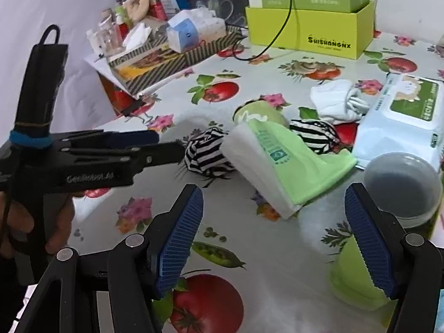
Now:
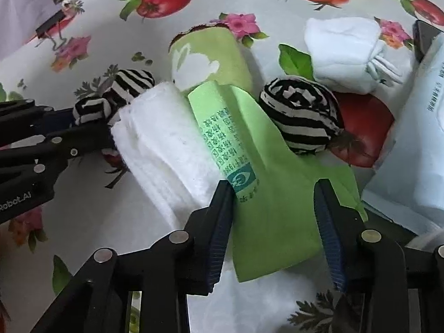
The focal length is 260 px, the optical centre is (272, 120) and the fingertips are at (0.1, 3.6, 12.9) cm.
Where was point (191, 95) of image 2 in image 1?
[250, 125]
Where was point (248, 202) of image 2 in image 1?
[284, 163]
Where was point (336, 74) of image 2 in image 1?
[330, 112]
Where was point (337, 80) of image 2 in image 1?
[332, 115]
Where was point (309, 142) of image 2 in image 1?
[317, 142]
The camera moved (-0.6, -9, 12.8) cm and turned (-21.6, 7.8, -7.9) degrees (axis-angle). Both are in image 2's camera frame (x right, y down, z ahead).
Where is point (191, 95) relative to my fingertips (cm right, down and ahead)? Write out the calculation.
In image 1: (250, 125)
Lens distortion: small
Without the rotation = (250, 125) rotated by (21.6, -7.8, 7.9) degrees = (217, 16)
Shift in y = 16 − 95 = -79 px
Pixels from centre = 16 − 120 = -104 px
Depth = (focal length × move down − pixels from centre × move ahead) ÷ shift = (260 × (-9) − (-104) × 12.8) ÷ (-79) = (-2340 − (-1331.2)) ÷ (-79) = -1008.8 ÷ (-79) = 12.8 cm
Right of the camera ≈ -4.2 cm
Down from the camera ≈ -1.3 cm
From the fingertips = (right, down, depth) − fingertips = (-4.2, -1.3, 12.8) − (0.1, 3.6, 12.9) = (-4.3, -4.9, -0.1) cm
Is that point where the fingertips would close? no
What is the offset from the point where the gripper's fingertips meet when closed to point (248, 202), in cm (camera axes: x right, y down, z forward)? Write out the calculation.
In image 1: (284, 163)
Lens distortion: small
Without the rotation = (284, 163) rotated by (21.6, -7.8, 7.9) degrees = (249, 63)
Shift in y = 63 − 202 = -139 px
Pixels from centre = 63 − 120 = -57 px
Depth = (focal length × move down − pixels from centre × move ahead) ÷ shift = (260 × (-9) − (-57) × 12.8) ÷ (-139) = (-2340 − (-729.6)) ÷ (-139) = -1610.4 ÷ (-139) = 11.6 cm
Right of the camera = (x − centre x) × depth ÷ focal length = (248 − 272) × 11.6 ÷ 260 = -1.1 cm
Down from the camera = (y − centre y) × depth ÷ focal length = (202 − 120) × 11.6 ÷ 260 = 3.7 cm
From the fingertips = (right, down, depth) − fingertips = (-1.1, 3.7, 11.6) − (0.1, 3.6, 12.9) = (-1.2, 0.1, -1.3) cm
Is that point where the fingertips would close? yes
